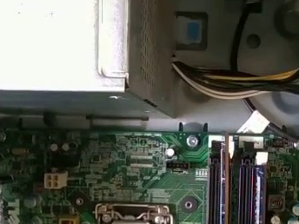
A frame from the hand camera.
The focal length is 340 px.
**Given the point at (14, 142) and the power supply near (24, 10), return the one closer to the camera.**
The power supply near (24, 10)

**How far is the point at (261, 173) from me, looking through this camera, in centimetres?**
20.1 centimetres

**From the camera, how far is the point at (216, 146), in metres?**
0.216 metres

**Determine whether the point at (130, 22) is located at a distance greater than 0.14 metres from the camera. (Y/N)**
N

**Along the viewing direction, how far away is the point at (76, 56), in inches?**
3.8 inches

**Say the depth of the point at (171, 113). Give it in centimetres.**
21.4 centimetres

